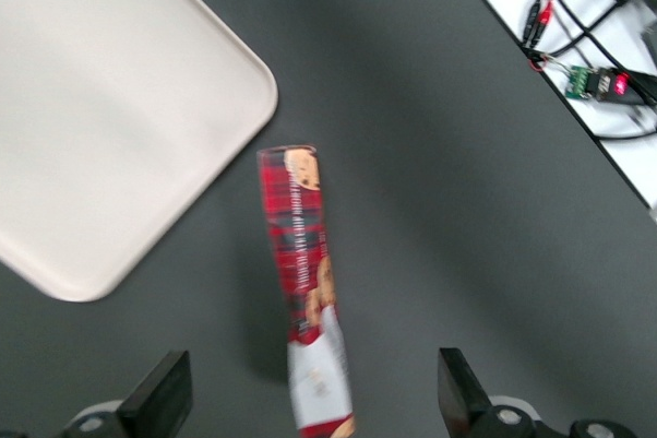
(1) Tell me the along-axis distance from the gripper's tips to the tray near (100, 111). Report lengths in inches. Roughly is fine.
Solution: 9in
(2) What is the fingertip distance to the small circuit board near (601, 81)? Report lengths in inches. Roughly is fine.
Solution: 16in
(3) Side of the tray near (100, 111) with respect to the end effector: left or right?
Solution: left
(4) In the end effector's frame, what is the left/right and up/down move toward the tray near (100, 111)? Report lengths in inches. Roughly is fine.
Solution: 8in to the left and 4in up
